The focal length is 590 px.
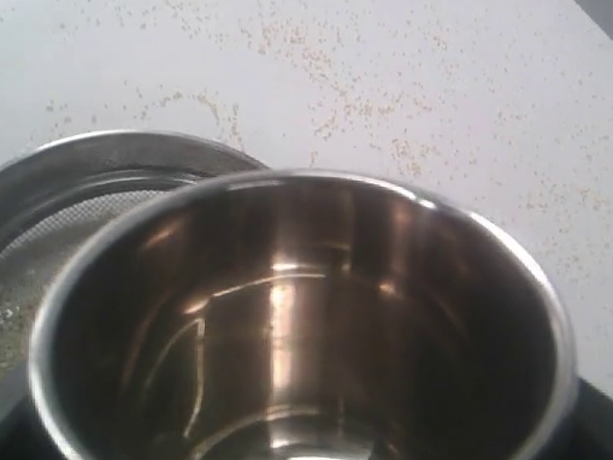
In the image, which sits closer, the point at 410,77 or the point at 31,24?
the point at 31,24

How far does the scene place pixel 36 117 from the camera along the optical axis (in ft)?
1.184

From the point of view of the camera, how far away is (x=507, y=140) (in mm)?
444

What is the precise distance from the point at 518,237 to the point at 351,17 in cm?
21.2

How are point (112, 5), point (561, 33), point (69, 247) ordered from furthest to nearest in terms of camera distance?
point (561, 33) > point (112, 5) > point (69, 247)

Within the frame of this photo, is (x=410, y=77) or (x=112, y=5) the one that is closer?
(x=112, y=5)

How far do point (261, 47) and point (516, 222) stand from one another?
218 millimetres

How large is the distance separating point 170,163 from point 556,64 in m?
0.346

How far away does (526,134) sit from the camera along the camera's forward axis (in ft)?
1.479

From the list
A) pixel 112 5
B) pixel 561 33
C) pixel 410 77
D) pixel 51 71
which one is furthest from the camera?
pixel 561 33

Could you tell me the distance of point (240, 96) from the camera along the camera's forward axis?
0.404 metres

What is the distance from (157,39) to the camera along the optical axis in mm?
409

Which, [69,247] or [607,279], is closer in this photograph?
[69,247]

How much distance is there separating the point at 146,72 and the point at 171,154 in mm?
105

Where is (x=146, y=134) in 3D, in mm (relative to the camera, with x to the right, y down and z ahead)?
(-81, -48, 300)

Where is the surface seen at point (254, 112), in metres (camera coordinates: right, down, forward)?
(-0.035, -0.080, 0.401)

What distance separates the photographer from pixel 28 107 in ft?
1.190

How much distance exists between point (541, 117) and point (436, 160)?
0.356ft

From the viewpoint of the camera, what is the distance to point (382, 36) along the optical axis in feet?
1.518

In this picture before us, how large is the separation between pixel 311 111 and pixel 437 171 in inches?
3.86

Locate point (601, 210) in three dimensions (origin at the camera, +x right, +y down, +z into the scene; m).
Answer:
(0.214, -0.015, 0.432)

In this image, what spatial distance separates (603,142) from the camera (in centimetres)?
46.5

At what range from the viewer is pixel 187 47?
413 millimetres
